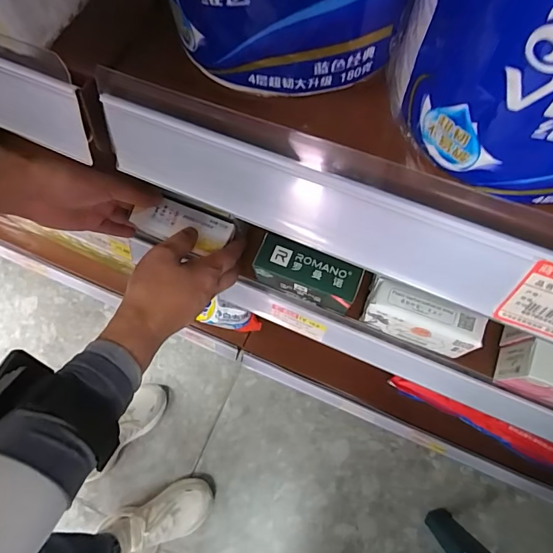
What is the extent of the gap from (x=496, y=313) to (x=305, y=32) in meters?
0.139

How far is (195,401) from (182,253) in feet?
2.132

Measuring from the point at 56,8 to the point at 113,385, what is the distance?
0.680ft

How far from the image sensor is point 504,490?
2.754 ft

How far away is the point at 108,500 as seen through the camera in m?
0.872

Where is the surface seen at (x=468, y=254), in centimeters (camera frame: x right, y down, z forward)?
(7.7, -0.9, 16.5)

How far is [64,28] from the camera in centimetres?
20.1

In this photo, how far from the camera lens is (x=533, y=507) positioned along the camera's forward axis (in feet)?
2.630

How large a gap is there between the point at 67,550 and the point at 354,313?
1.973 feet

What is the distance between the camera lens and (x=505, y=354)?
39.3 centimetres

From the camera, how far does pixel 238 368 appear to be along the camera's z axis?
0.944 meters

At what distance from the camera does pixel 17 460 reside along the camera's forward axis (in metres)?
0.211

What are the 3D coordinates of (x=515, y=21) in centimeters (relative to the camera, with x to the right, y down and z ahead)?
(6.2, -6.6, 10.6)

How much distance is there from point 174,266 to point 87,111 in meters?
0.149

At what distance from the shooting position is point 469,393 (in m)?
0.419

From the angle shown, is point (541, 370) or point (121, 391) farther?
point (541, 370)

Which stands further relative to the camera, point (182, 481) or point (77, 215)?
point (182, 481)

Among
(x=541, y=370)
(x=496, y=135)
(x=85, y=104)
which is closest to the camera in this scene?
(x=496, y=135)

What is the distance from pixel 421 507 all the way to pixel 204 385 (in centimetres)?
51.8

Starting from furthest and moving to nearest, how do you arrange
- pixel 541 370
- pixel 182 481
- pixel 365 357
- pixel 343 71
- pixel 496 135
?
pixel 182 481 → pixel 365 357 → pixel 541 370 → pixel 343 71 → pixel 496 135

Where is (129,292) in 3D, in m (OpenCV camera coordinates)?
(-0.110, 0.012, 0.307)

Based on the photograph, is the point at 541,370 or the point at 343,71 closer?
the point at 343,71

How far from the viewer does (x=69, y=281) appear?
0.862m
